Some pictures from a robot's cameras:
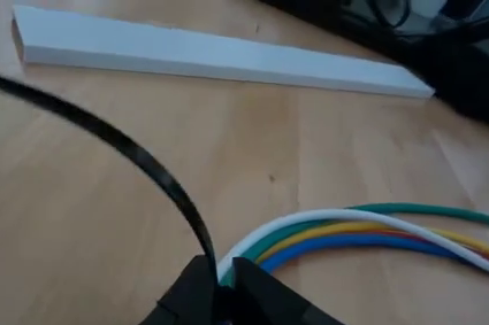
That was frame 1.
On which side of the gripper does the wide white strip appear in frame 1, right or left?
Left
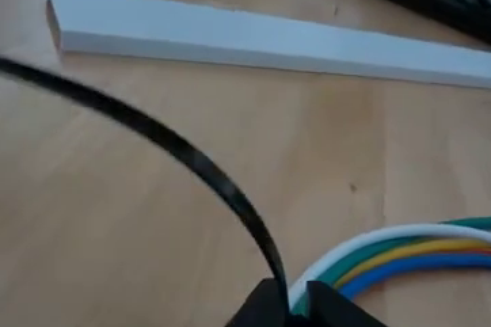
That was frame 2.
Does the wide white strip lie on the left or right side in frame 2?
Left
